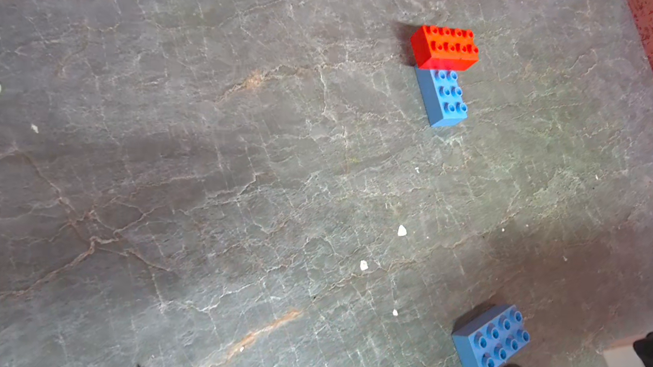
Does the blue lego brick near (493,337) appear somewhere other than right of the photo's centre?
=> No.
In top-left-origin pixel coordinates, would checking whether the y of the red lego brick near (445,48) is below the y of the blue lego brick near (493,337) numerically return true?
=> Yes.
